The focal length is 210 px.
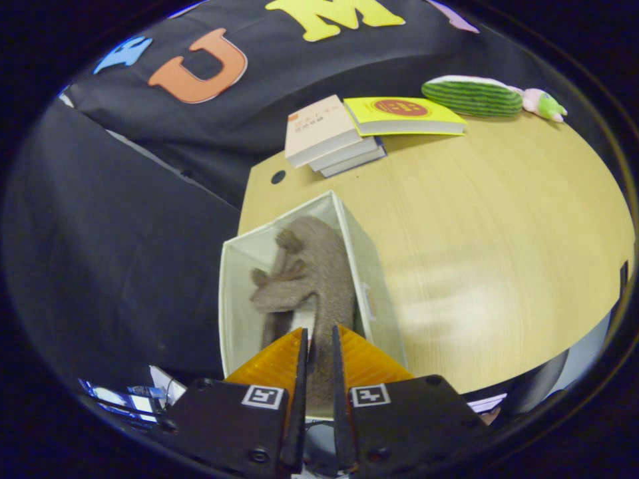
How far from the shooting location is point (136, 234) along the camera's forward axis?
1.912 feet

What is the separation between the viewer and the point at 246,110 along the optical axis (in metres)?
0.563

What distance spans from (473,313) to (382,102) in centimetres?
55.9

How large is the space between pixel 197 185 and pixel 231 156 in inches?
9.69

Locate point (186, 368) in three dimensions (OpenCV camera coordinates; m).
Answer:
(-0.582, 0.648, 0.623)

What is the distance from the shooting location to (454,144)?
0.381 meters

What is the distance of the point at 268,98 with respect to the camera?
20.92 inches

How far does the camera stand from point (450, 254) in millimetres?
299

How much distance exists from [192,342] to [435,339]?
0.918m

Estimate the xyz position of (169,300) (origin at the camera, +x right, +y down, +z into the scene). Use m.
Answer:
(-0.600, 0.277, 0.668)

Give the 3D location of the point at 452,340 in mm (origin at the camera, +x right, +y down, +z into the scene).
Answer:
(197, 172, 237)

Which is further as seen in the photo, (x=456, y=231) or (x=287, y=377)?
(x=456, y=231)

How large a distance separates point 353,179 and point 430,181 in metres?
0.177

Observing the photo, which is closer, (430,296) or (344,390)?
(344,390)

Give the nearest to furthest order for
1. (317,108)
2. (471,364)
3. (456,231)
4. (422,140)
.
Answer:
(471,364) → (456,231) → (422,140) → (317,108)

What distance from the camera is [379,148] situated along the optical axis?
434 mm

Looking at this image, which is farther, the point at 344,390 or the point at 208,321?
the point at 208,321

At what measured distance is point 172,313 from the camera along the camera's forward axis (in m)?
0.664

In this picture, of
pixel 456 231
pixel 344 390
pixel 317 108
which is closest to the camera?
pixel 344 390

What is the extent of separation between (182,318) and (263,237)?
744 mm

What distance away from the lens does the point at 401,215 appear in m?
0.376

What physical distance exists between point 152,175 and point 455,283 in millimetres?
1016

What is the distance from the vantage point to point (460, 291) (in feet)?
0.873
